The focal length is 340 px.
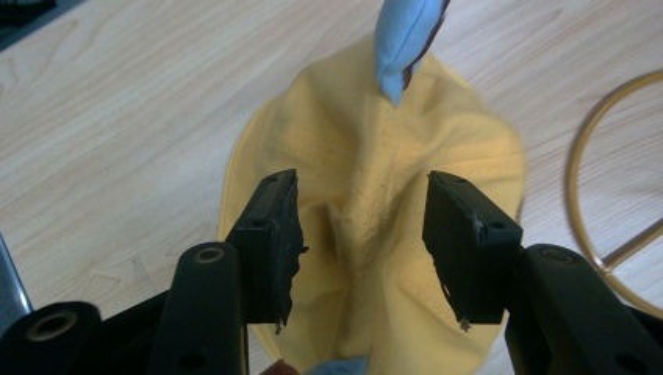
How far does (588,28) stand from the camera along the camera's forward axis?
221 mm

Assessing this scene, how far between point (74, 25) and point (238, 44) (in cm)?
12.9

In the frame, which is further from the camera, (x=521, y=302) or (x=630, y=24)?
(x=630, y=24)

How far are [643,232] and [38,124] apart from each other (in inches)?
16.39

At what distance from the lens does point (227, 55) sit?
0.240 m

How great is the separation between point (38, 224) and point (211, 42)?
7.08 inches

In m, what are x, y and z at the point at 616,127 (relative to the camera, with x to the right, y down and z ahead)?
(0.182, -0.038, 0.213)

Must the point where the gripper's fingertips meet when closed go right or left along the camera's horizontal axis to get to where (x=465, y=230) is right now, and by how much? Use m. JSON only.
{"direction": "right", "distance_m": 0.021}

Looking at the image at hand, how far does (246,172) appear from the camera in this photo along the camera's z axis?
22.5cm

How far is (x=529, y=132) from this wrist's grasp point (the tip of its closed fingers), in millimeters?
164

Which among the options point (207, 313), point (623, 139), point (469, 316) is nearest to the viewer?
point (207, 313)

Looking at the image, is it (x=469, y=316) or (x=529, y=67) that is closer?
(x=469, y=316)

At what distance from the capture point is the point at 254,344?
21.8 cm

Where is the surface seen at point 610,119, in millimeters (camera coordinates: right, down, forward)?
(179, -43, 214)

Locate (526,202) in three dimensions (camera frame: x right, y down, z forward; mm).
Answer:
(125, 10, 214)

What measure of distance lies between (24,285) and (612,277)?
1.277ft

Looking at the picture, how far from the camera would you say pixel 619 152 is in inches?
8.34

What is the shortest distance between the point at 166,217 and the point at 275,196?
6.83 inches

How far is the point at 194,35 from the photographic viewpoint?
0.243m

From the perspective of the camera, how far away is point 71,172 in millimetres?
242

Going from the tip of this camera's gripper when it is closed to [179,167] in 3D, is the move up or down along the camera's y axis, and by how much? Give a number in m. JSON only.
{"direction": "up", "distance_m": 0.020}

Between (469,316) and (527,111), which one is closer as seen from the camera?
(469,316)

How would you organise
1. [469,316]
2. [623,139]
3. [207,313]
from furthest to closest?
[623,139]
[469,316]
[207,313]

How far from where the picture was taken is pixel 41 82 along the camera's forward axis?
0.251 m

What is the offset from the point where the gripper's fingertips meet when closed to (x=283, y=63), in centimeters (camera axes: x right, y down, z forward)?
(-4.3, -9.3, 12.3)

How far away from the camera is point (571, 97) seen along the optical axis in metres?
0.218
